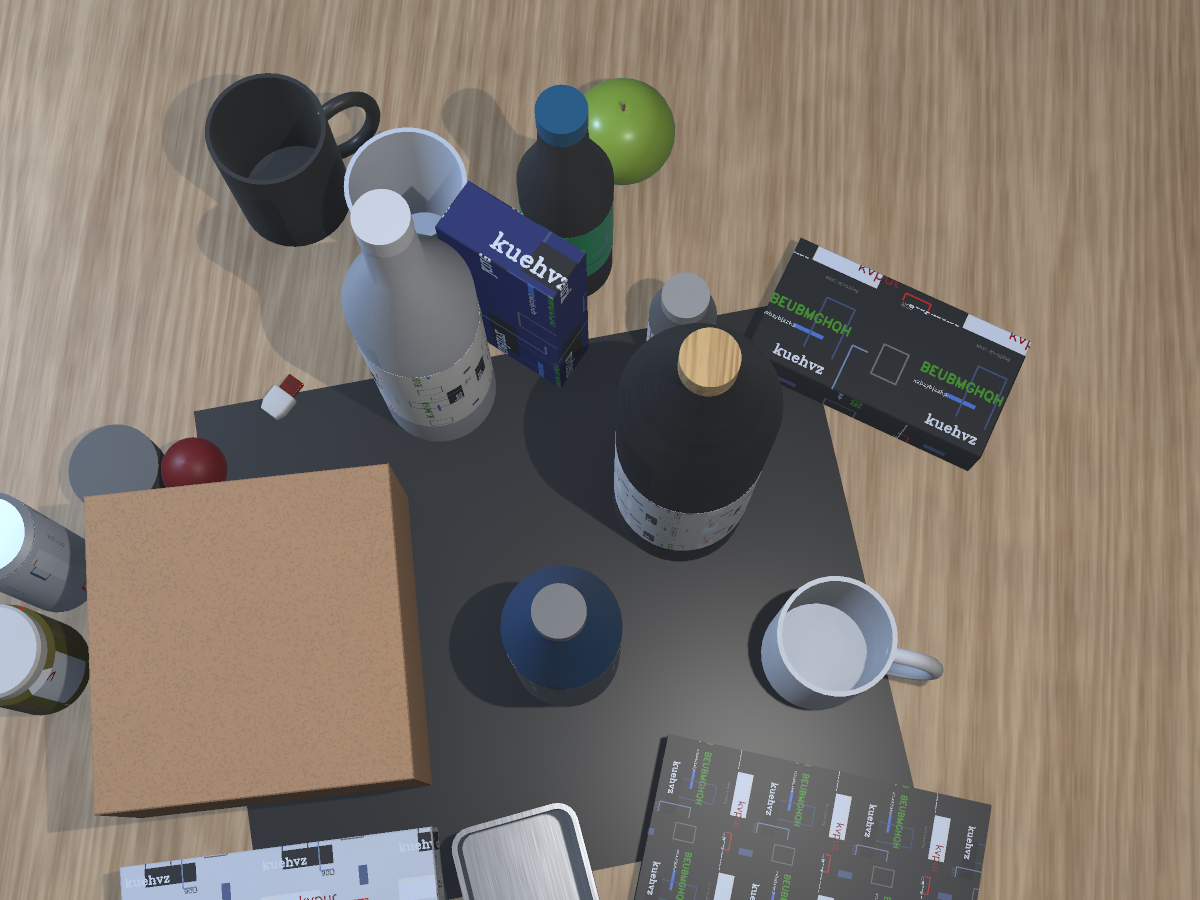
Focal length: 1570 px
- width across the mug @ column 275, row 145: 9.4cm
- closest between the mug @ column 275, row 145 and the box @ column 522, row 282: the box
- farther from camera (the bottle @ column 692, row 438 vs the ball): the ball
